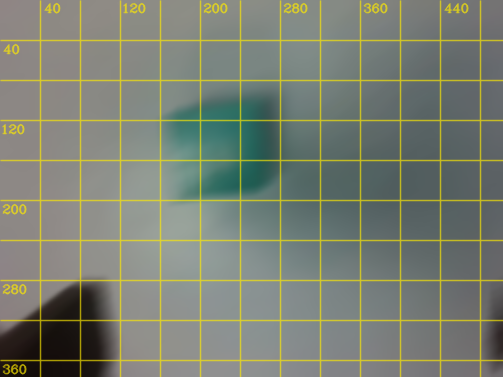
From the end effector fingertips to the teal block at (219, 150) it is 11.9 cm.
